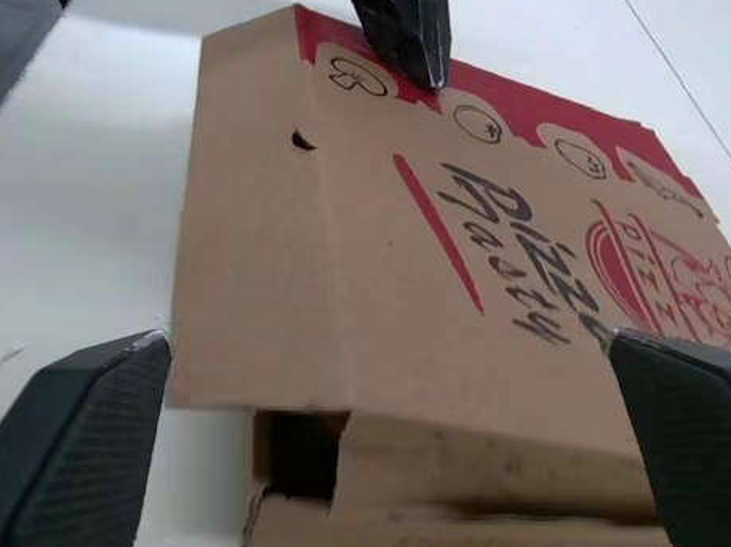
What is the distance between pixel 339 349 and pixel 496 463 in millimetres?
48

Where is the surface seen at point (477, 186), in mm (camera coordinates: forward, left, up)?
(207, -37, 28)

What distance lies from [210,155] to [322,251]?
5.4 centimetres

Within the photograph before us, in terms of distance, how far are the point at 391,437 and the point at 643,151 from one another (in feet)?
0.71

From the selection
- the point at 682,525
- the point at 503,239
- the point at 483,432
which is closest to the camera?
the point at 682,525

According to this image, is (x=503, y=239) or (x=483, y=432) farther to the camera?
(x=503, y=239)

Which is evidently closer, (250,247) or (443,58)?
(250,247)

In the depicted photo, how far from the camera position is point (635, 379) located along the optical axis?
0.10 metres

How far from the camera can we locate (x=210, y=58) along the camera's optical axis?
0.744ft

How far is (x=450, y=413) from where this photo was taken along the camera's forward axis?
0.13m

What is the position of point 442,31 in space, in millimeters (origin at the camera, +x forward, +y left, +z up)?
(237, -29, 91)

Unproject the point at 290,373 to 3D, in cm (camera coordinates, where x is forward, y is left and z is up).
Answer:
(12.1, 1.5, -2.0)

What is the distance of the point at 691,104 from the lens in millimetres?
433

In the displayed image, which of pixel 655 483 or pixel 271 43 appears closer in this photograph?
pixel 655 483

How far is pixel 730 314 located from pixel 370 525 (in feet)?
0.50

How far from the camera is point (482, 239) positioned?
7.34 inches

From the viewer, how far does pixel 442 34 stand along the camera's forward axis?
0.24 m

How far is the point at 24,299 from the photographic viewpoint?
20.2cm

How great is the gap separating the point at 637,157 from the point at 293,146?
17.2cm

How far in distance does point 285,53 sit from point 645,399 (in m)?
0.17

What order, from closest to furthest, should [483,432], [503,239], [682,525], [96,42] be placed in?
[682,525] → [483,432] → [503,239] → [96,42]

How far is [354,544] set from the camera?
0.16 meters

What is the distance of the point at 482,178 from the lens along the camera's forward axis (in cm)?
21.1
